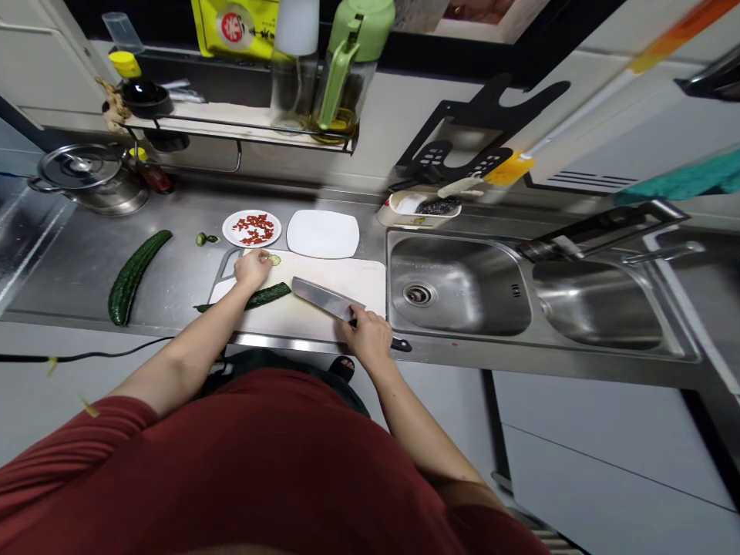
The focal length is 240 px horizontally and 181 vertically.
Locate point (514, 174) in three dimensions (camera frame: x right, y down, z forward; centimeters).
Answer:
(27.5, -27.8, 61.4)

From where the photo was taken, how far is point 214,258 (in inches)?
19.85

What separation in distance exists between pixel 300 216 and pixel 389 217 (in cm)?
23.1

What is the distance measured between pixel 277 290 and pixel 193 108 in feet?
1.47

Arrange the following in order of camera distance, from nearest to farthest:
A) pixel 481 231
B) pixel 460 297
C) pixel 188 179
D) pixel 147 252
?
pixel 147 252 < pixel 188 179 < pixel 481 231 < pixel 460 297

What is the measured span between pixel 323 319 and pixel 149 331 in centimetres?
37.8

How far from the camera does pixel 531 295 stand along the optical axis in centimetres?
79.9

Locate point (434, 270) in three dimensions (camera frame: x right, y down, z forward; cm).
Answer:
(19.9, -3.2, 93.0)

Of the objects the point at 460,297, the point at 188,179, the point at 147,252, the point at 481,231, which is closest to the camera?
the point at 147,252

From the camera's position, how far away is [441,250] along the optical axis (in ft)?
3.01

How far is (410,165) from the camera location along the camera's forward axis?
54.2 cm

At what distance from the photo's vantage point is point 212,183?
1.921 ft

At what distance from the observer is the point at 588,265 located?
3.166 ft

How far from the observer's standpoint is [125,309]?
378 mm

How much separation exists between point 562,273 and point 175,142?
3.847 ft

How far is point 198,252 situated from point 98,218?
0.30 meters

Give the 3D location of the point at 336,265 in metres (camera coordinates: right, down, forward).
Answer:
(-0.079, -0.039, 0.593)

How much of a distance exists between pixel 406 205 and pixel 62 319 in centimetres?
86.1

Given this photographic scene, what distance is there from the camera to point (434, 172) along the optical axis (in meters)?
0.55

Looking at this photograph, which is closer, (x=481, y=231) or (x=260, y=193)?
(x=260, y=193)

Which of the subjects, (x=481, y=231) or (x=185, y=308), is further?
(x=481, y=231)

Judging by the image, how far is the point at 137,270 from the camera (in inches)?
16.18

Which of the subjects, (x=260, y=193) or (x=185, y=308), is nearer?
(x=185, y=308)
